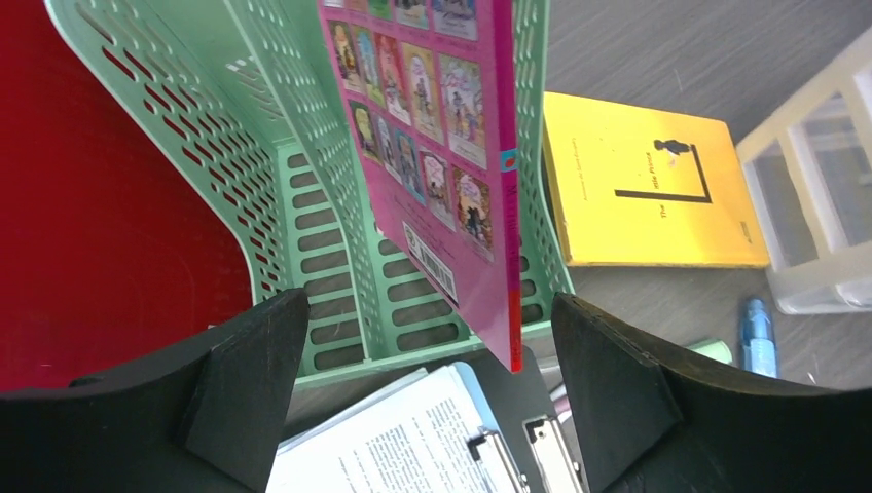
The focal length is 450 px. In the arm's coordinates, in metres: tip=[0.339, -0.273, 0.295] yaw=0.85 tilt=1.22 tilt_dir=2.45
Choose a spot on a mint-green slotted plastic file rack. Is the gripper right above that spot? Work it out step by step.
Mint-green slotted plastic file rack: at (213, 69)
Going straight down, the gripper lands at: (455, 365)
Gap right in the picture ≈ -0.187 m
Gap up in the picture ≈ 0.223 m
Picture right, in the arm's axes = (cos(yaw), sin(yaw)) = (cos(0.85), sin(0.85)) = (0.660, 0.751)
Picture up, in the arm's axes = (-sin(yaw), cos(yaw)) = (-0.751, 0.660)
Move = gap right * picture right + gap up * picture up = -0.187 * (0.660, 0.751) + 0.223 * (-0.751, 0.660) = (-0.291, 0.007) m
Goal = tip + move = (0.339, -0.273) + (-0.291, 0.007) = (0.048, -0.266) m
Length of the move = sqrt((-0.291)^2 + 0.007^2) = 0.291 m
Lined up (within 0.02 m)? 0.291 >= 0.02, so no
